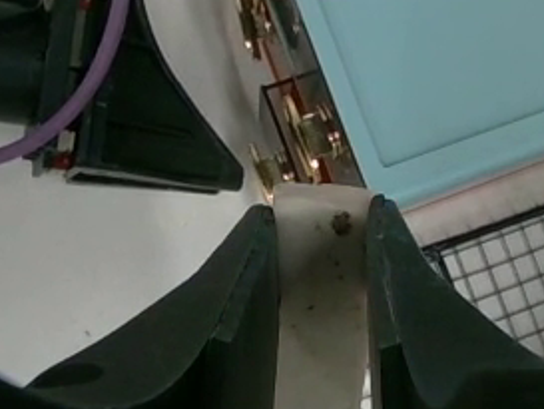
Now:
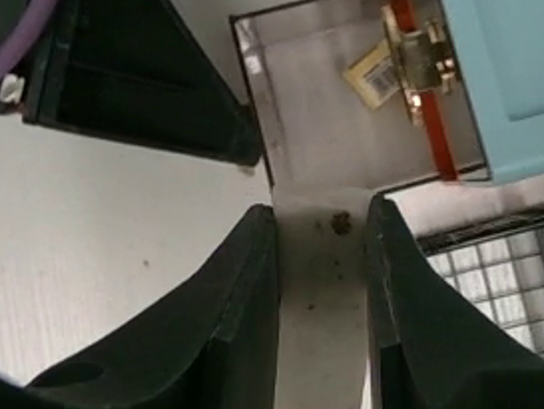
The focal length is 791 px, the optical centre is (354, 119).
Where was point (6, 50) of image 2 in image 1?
moved
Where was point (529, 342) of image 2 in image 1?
hidden
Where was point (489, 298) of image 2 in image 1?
hidden
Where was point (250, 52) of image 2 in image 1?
hidden
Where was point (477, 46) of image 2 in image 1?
[355, 117]
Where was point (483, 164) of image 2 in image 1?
hidden
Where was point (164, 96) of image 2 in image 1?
moved
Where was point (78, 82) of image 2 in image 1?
moved
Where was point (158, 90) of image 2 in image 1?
moved
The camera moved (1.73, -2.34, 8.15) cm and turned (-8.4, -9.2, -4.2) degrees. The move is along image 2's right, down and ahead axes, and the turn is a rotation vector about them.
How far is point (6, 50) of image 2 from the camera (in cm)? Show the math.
Same point in image 1: it moved, so can't triangulate
Estimated depth ~ 24.9 cm
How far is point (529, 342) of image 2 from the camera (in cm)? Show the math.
Same point in image 1: hidden, so can't triangulate
Estimated depth ~ 34.6 cm
